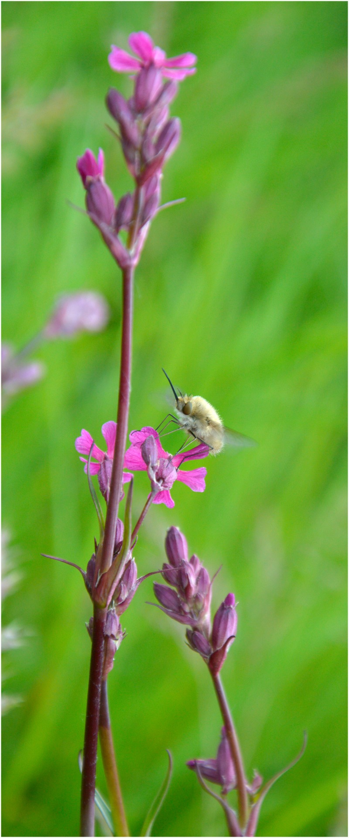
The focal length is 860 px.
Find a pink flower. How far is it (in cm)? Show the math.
Position in the image: (150, 58)
Edges: (111, 51), (195, 68)
Size in pixels = √((195 − 111)² + (68 − 51)²) = 86 px
Physical size ≈ 1.6 cm
Distance = focal length × physical size / size in pixels = 860 × 1.6 / 86 = 16.0 cm
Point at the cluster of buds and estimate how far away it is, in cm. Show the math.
Position in the image: (136, 146)
Edges: (118, 263), (149, 37)
Size in pixels = √((149 − 118)² + (263 − 37)²) = 228 px
Physical size ≈ 4.2 cm
Distance = focal length × physical size / size in pixels = 860 × 4.2 / 228 = 15.8 cm
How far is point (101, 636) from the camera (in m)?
0.149
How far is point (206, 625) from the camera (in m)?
0.171
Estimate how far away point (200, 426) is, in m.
0.233
